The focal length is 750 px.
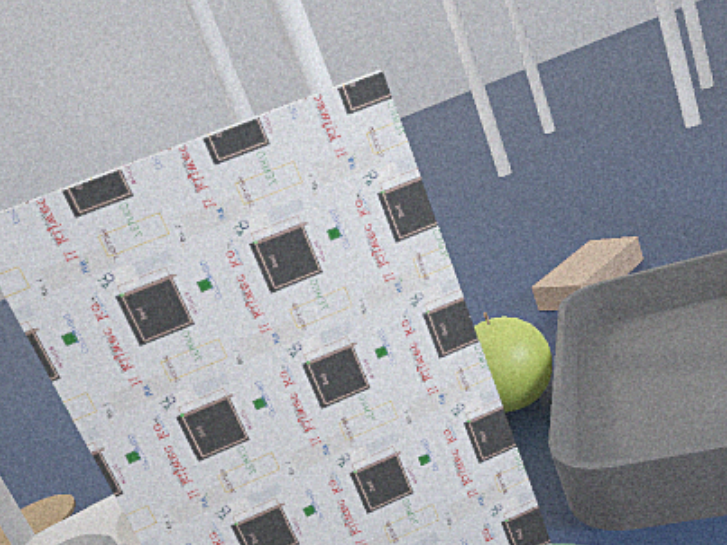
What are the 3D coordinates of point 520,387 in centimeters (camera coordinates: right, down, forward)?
(12.1, 8.8, 56.3)

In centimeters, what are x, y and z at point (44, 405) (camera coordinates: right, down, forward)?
(-47.8, 20.1, 116.5)

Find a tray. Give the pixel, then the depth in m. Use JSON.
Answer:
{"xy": [709, 385], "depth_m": 0.517}

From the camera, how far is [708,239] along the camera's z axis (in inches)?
30.97

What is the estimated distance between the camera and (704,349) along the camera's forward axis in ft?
1.858

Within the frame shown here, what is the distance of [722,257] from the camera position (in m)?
0.627

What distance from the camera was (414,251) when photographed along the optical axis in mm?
342

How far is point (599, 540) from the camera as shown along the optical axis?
41.8 centimetres

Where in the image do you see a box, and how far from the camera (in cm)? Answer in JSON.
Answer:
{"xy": [276, 388], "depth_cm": 34.7}

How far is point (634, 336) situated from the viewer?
0.632 meters

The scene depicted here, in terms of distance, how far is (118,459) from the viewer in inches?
13.51

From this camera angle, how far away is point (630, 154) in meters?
1.298
